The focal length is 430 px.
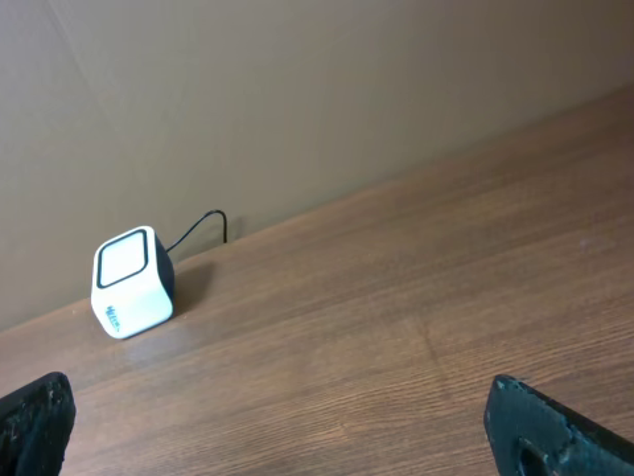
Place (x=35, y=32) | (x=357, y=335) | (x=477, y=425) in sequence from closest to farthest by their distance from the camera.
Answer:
(x=477, y=425) → (x=357, y=335) → (x=35, y=32)

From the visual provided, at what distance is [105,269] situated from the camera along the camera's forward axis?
1.696 feet

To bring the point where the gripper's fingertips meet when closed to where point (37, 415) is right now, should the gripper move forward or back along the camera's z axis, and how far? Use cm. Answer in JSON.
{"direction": "back", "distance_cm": 1.7}

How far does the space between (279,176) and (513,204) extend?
0.308 metres

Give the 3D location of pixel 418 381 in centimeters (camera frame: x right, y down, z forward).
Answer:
(7.1, 10.2, 31.2)

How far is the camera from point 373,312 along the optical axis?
15.45 inches

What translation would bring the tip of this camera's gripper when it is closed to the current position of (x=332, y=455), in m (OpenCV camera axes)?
(0.018, 0.109, 0.189)

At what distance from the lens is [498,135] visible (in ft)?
2.055

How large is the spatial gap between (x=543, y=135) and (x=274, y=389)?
46.7 centimetres

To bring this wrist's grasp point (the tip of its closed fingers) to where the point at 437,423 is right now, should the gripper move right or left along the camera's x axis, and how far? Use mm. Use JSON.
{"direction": "right", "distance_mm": 85}

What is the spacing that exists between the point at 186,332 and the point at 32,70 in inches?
15.74

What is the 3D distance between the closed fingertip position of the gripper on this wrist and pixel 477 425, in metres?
0.220

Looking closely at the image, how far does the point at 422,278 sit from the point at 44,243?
566 mm

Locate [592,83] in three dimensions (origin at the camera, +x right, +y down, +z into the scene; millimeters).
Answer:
(370, -208, 607)

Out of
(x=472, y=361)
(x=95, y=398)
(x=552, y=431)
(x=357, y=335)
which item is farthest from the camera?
(x=95, y=398)

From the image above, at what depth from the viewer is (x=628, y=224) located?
0.376 metres

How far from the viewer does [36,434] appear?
0.252ft

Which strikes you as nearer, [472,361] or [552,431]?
[552,431]

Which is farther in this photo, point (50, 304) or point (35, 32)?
point (50, 304)

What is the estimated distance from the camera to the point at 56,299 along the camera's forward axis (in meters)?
0.673

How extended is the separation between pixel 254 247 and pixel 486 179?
308 mm

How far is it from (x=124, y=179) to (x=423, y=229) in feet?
1.376

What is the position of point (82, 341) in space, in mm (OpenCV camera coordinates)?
(-312, 138, 543)

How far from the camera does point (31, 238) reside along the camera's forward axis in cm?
62.4

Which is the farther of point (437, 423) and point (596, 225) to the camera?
point (596, 225)

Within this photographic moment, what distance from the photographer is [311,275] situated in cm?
48.1

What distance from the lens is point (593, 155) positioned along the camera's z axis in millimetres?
486
